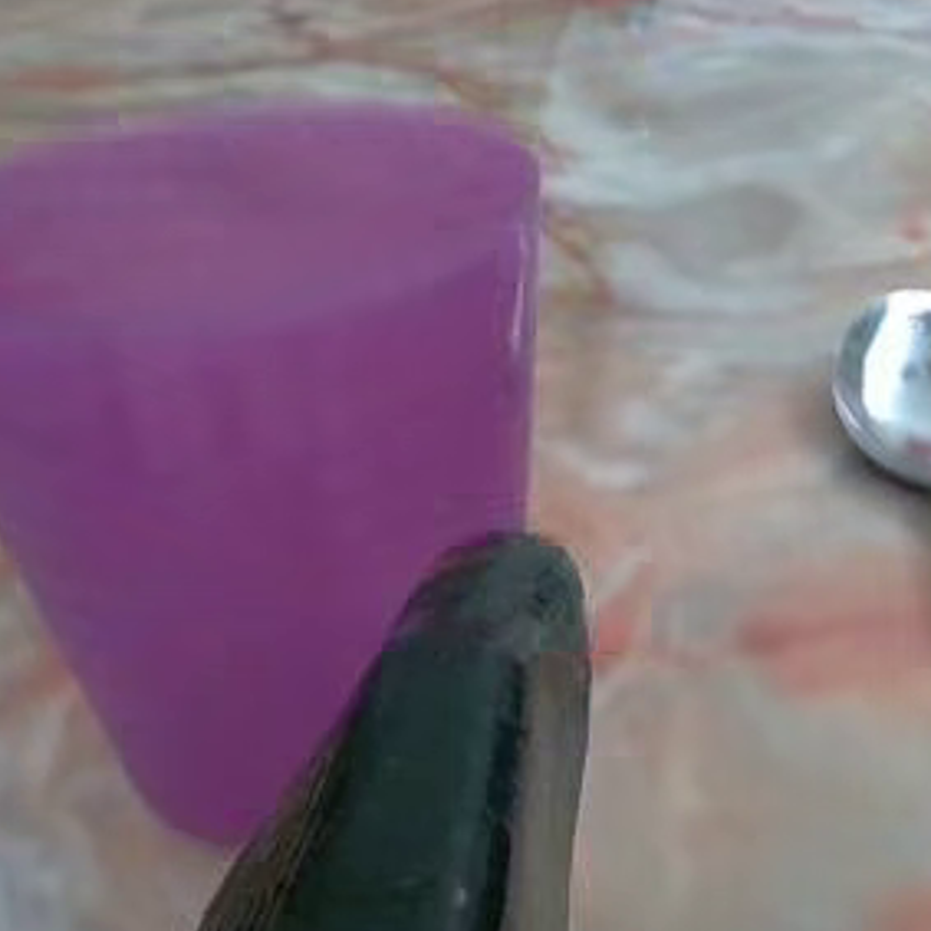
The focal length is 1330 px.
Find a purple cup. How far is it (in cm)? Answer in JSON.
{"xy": [225, 347], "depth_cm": 12.7}
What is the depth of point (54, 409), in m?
0.131
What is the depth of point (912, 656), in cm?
20.8
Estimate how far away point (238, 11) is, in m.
0.689
